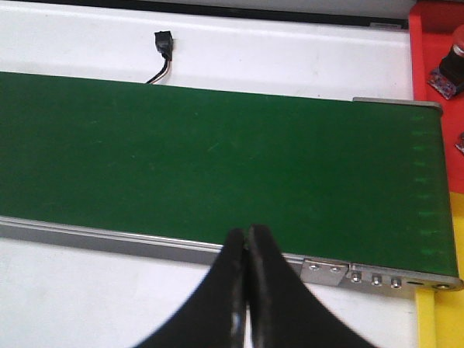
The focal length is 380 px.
Input: Is the red tray located at (433, 19) less or more of a hazard to an arm working on the right side of the view than to one on the left?
1) less
2) more
Output: 2
Input: To reach the yellow tray located at (448, 317) from the image centre, should the gripper move towards or away from the image's left edge?
1) away from
2) towards
Output: 1
Input: Suppose the planner flips the frame vertically. Which side, right or left, holds the red tray located at (433, 19)?
1) right
2) left
Output: 1
